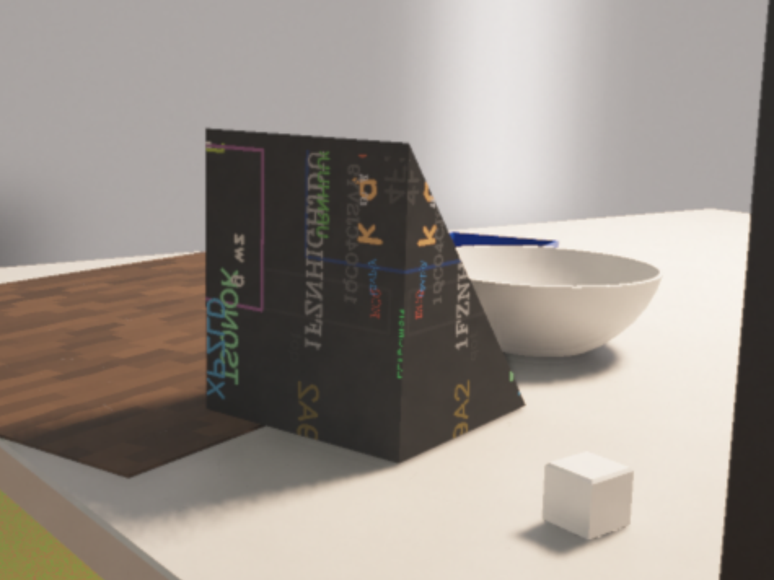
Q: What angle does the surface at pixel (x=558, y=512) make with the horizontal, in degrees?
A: 90 deg
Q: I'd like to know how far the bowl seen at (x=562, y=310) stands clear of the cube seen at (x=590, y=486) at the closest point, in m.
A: 0.222 metres
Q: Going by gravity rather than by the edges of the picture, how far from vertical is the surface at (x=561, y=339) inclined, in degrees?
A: 46 deg
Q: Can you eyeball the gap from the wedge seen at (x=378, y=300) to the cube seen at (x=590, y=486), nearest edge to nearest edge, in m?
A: 0.090 metres
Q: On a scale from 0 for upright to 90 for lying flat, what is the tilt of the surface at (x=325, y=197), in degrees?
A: 0 deg
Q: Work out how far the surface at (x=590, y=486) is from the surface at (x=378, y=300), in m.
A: 0.145 metres
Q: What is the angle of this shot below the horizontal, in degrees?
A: 11 deg
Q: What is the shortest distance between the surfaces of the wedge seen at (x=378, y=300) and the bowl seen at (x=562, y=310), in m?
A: 0.073 metres
